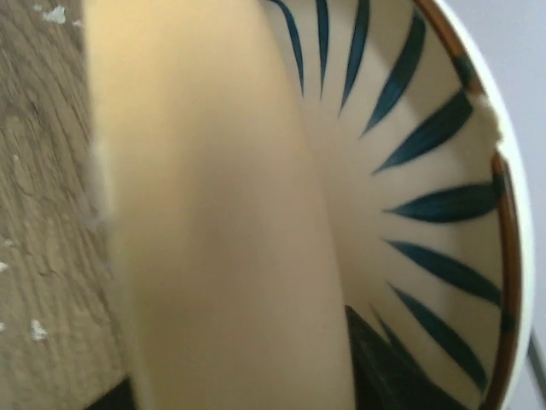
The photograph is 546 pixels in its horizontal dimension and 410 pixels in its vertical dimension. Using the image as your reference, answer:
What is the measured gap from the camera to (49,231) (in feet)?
0.604

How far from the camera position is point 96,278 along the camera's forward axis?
0.629 ft

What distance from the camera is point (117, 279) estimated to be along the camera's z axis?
0.653ft

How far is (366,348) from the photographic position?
67mm

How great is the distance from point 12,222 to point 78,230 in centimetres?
3.1

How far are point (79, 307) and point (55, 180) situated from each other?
7.4 cm

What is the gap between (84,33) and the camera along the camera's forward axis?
0.737 feet

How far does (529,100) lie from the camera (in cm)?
33.4

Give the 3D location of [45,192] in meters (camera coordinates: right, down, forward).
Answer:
(-0.129, -0.007, 0.188)

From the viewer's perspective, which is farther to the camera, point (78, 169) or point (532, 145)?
point (532, 145)

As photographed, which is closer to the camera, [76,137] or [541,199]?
[76,137]

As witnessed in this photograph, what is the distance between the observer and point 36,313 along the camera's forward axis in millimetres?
171

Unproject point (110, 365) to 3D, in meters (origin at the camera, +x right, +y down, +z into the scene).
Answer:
(-0.090, 0.090, 0.185)

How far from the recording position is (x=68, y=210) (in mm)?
192

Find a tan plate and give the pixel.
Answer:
[358, 205]

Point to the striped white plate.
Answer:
(426, 171)

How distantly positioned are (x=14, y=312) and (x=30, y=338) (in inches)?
0.62

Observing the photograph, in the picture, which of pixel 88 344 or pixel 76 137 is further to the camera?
pixel 76 137
